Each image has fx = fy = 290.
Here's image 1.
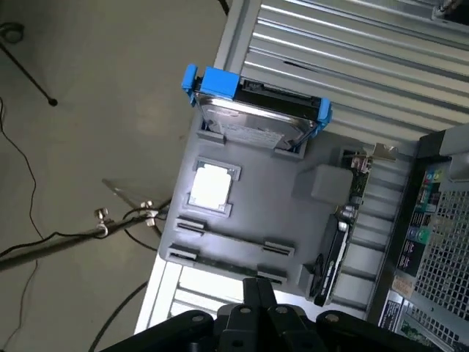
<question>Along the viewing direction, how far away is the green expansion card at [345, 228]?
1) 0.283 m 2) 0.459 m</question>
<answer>1</answer>
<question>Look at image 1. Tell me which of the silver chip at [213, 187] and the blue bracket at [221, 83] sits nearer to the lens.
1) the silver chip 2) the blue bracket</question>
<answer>2</answer>
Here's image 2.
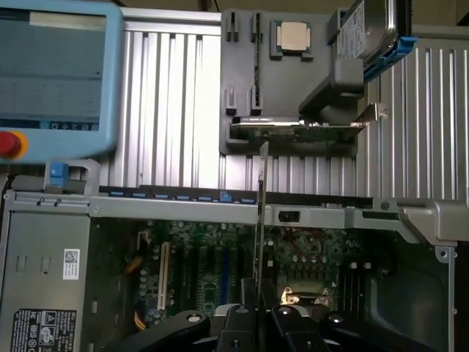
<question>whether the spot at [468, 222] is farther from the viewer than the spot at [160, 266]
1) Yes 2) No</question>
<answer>2</answer>
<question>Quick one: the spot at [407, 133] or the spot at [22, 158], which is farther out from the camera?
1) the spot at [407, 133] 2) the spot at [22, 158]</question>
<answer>1</answer>
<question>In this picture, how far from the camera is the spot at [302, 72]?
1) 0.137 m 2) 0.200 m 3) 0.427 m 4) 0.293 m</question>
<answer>3</answer>
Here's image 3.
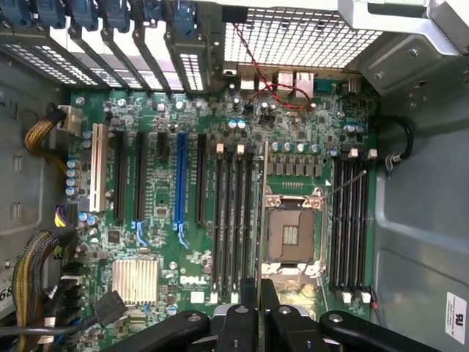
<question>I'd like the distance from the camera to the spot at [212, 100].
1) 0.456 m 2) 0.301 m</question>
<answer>2</answer>
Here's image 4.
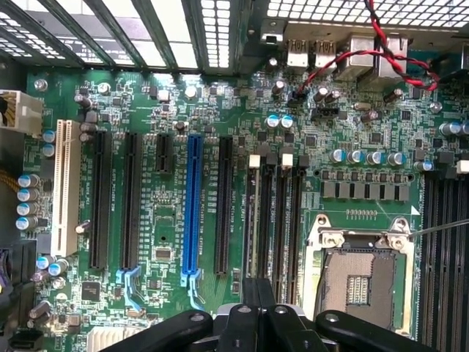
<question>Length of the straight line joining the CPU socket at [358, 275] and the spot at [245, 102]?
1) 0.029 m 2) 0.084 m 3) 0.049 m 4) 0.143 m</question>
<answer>4</answer>
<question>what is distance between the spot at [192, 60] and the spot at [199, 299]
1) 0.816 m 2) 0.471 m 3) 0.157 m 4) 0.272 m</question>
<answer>3</answer>
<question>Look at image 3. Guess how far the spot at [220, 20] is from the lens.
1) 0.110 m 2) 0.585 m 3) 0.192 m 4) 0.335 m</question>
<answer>3</answer>
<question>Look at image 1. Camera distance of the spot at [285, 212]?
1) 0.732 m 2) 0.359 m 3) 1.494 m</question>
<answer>2</answer>
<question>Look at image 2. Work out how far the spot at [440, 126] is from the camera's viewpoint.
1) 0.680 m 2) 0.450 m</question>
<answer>2</answer>
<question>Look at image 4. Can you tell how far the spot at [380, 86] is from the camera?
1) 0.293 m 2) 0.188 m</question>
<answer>2</answer>
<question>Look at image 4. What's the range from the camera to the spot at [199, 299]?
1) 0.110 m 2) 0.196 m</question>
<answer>2</answer>
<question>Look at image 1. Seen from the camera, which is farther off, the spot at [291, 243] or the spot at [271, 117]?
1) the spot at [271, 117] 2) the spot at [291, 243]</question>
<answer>2</answer>
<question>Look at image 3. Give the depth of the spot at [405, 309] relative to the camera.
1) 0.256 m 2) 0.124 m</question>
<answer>1</answer>
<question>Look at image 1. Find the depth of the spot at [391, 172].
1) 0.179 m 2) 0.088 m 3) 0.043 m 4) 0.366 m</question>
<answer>4</answer>
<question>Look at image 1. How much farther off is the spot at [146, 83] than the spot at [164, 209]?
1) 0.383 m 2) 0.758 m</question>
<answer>1</answer>
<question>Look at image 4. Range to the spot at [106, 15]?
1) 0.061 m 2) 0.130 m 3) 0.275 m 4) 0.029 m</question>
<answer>2</answer>
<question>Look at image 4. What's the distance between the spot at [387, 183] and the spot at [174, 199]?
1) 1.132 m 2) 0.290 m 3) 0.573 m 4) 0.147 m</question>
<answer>4</answer>
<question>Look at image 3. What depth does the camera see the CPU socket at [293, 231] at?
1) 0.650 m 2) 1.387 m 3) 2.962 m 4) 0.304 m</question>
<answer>4</answer>
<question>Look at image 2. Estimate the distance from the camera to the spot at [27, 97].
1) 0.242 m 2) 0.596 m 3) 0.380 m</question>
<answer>3</answer>
